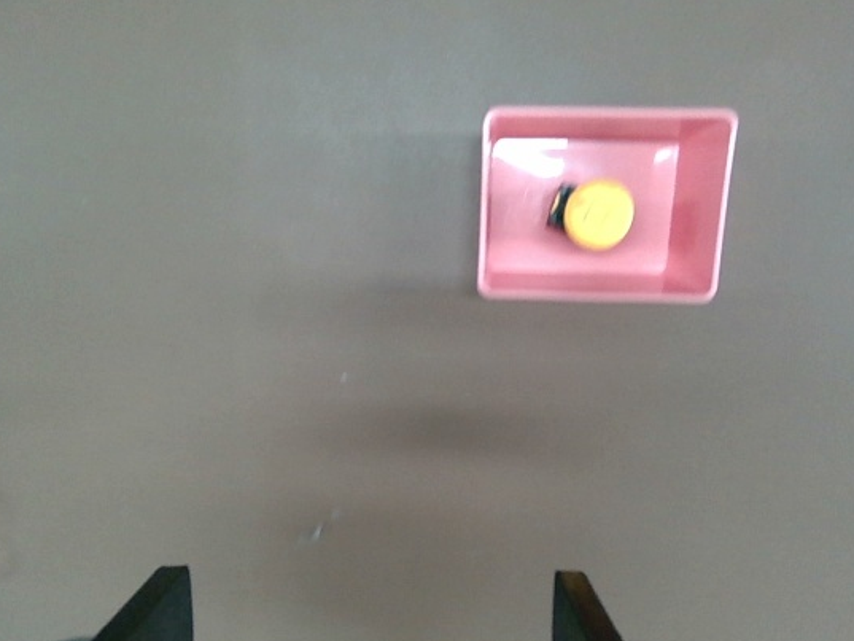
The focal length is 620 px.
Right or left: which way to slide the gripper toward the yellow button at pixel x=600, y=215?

Right.

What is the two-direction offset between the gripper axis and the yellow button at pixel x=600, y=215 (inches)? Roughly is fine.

5 in to the right; 5 in up.

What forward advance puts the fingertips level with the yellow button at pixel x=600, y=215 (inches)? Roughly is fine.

Roughly 8 in.

